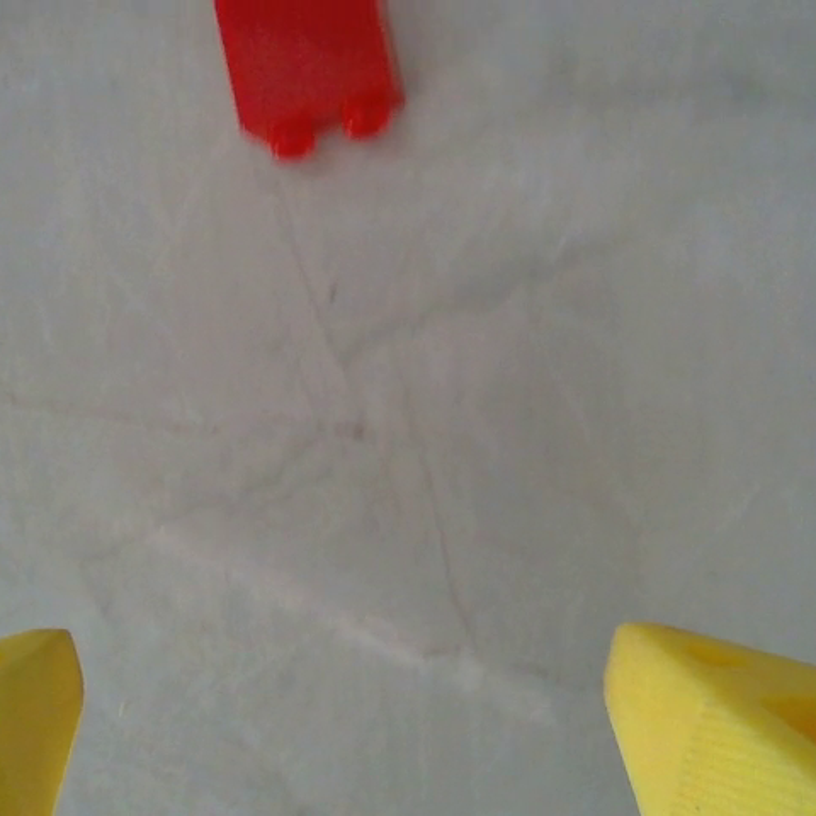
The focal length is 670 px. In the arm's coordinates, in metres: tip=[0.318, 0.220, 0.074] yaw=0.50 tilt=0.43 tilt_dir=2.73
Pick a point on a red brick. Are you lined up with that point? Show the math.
Red brick: at (305, 65)
Where the gripper would land: (413, 532)
Gap right in the image ≈ -0.018 m
Gap up in the image ≈ 0.096 m
Image right, in the arm's axes = (cos(yaw), sin(yaw)) = (cos(0.50), sin(0.50)) = (0.878, 0.479)
Image up, in the arm's axes = (-sin(yaw), cos(yaw)) = (-0.479, 0.878)
Move = gap right × image right + gap up × image up = -0.018 × (0.878, 0.479) + 0.096 × (-0.479, 0.878) = (-0.062, 0.076) m
New position = tip + move = (0.318, 0.220) + (-0.062, 0.076) = (0.256, 0.296) m
Length of the move = √((-0.062)² + 0.076²) = 0.098 m
Lined up (within 0.02 m)? 0.098 ≥ 0.02, so no
